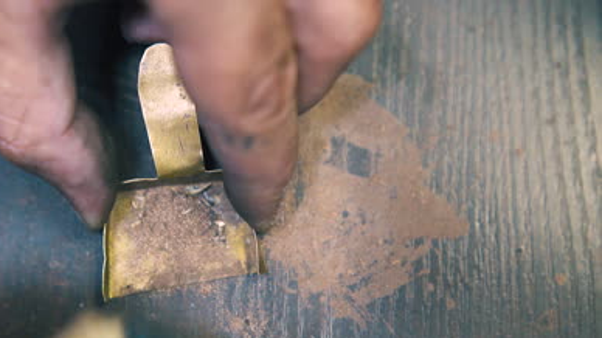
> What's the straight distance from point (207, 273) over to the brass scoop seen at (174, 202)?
Straight line: 1.8 centimeters.
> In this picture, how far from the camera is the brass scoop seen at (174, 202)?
Depth: 18.9 centimeters.
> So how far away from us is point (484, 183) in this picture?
Maybe 19.9 centimeters.
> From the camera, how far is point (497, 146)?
Close to 20.2 centimeters.
